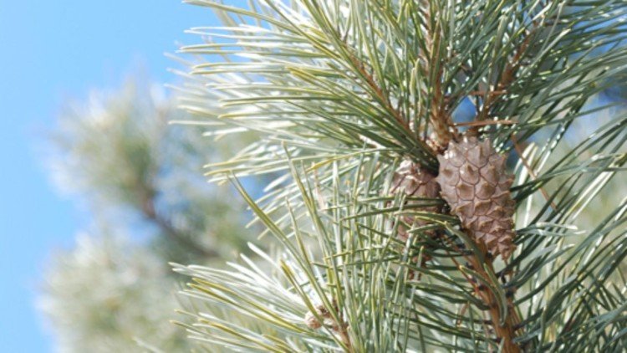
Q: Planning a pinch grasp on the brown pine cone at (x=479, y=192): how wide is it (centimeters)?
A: 2.6 cm
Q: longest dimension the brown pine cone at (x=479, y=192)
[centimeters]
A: 4.8 cm
